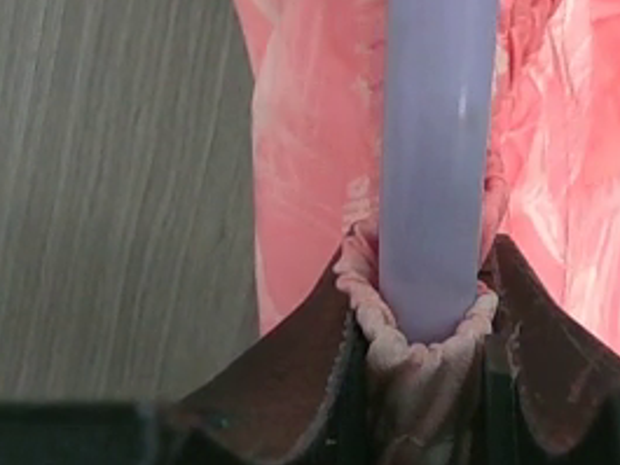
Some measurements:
1. in the picture how much farther away point (157,50) is than point (525,452)
I need it in centimeters. Digits only.
26.9
2. in the picture how much farther away point (211,36) is than point (525,440)
I need it in centimeters. Digits only.
25.9
3. From where this photo was taken, how far away is point (246,174) in centimeters? Digits only.
33.5
4. In this picture, how far from the camera is point (12,283) in centimeters? Digits only.
36.6
5. What's the distance from my viewpoint to point (78,398) in centimeters? Digits only.
38.9
6. So how far is point (246,174) from point (211,36) in centimeters? Digits only.
5.0
7. Point (12,283) is how far from point (525,440) in centimeters? Digits only.
32.5
8. How far does point (157,50) sit from point (78,398) in centimeters? Digits only.
14.6
